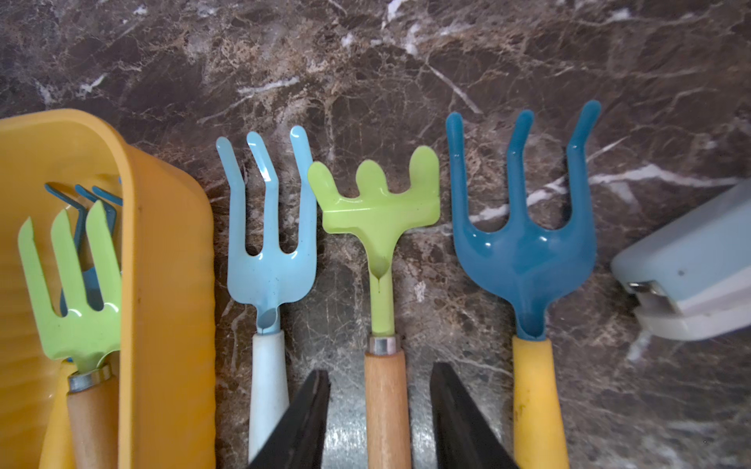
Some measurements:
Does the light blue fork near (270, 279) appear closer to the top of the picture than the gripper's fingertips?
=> yes
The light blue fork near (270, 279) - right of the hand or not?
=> no
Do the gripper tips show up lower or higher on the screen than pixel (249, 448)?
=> higher
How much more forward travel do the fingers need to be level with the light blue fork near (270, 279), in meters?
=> 0.074 m
